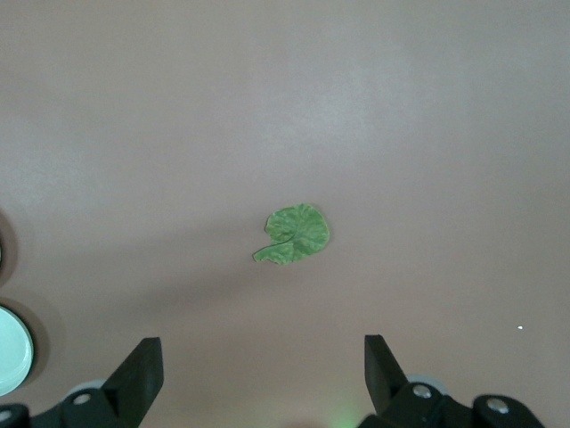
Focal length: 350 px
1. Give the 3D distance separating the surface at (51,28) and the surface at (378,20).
56 cm
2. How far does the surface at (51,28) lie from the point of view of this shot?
58 cm
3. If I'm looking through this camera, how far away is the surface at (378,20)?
58 cm
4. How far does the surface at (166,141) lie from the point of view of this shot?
62 cm
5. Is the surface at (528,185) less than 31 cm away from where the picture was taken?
nope
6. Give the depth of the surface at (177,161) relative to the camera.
62 cm
